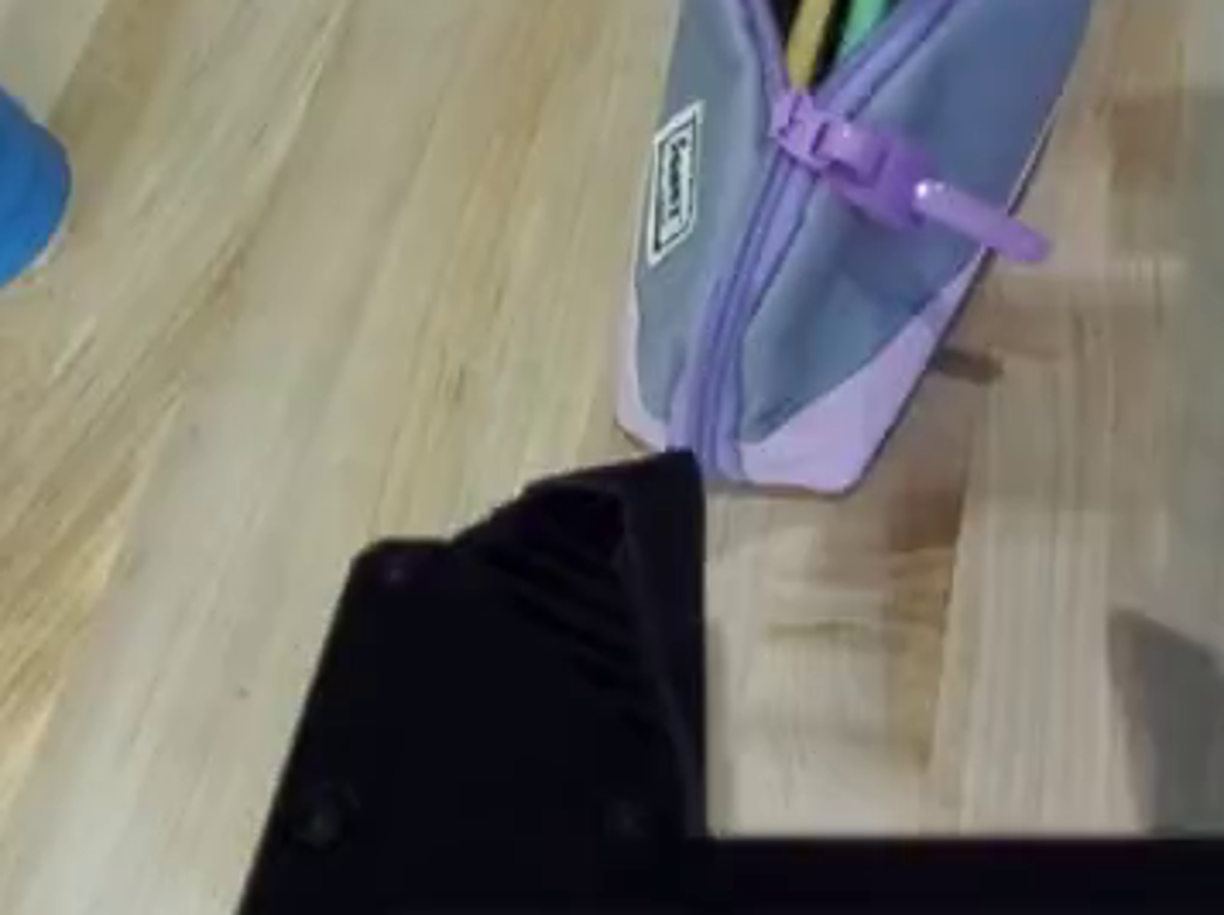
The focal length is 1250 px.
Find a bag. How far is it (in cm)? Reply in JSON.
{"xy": [831, 190], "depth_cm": 27.3}
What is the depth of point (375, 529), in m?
0.35
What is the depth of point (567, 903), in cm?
9.8
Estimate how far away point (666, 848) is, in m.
0.10
